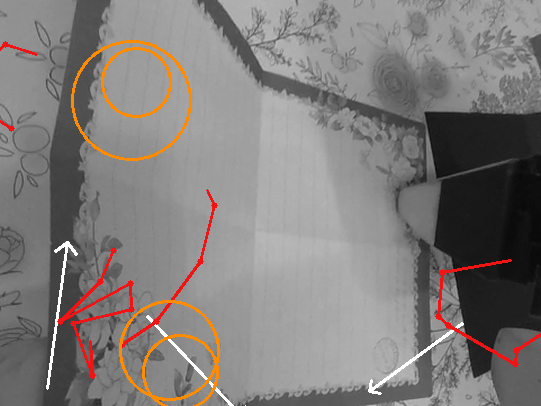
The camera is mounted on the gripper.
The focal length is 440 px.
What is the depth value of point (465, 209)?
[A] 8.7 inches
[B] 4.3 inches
[A]
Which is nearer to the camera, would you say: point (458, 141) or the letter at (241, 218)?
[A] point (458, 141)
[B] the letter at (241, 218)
[B]
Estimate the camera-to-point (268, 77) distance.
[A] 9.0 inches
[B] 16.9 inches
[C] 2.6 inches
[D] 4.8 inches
[A]
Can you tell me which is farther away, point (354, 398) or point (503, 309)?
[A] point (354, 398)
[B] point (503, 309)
[B]
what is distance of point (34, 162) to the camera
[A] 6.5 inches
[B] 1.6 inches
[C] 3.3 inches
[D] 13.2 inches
[A]
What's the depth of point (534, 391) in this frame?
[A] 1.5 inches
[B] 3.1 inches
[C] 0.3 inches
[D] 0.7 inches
[B]
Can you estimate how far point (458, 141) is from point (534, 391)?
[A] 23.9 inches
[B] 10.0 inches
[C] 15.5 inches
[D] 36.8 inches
[B]
